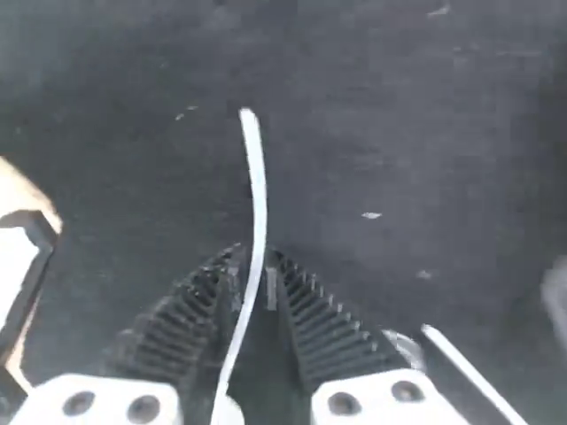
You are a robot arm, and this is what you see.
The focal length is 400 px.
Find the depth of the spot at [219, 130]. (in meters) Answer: Around 0.119 m.
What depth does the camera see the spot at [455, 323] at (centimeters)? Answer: Around 13.4 cm.
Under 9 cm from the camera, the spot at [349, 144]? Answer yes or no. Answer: No.
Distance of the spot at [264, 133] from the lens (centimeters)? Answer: Around 11.9 cm.
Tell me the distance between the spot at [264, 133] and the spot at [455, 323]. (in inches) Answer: Around 3.5 in.
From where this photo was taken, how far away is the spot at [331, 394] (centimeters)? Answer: Around 7.6 cm.
